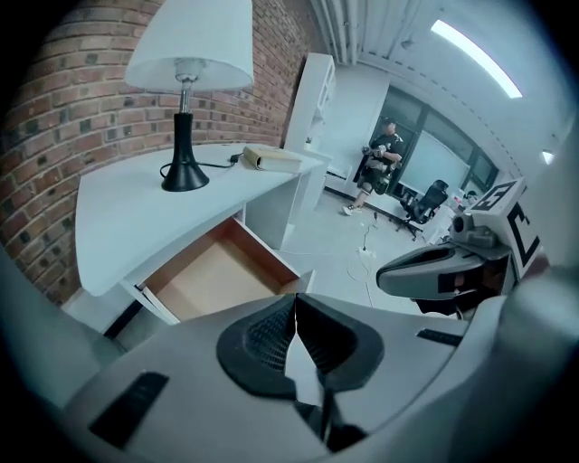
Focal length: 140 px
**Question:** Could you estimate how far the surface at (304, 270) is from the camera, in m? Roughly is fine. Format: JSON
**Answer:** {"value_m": 1.05}

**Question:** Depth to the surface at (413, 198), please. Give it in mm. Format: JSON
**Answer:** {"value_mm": 2533}

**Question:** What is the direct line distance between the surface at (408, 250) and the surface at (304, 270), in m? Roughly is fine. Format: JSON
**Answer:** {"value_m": 1.87}

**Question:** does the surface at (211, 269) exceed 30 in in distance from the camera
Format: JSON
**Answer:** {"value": false}

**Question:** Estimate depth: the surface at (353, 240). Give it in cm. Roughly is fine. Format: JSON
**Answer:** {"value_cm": 158}

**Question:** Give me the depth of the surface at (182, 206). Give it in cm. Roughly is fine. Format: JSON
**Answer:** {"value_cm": 18}

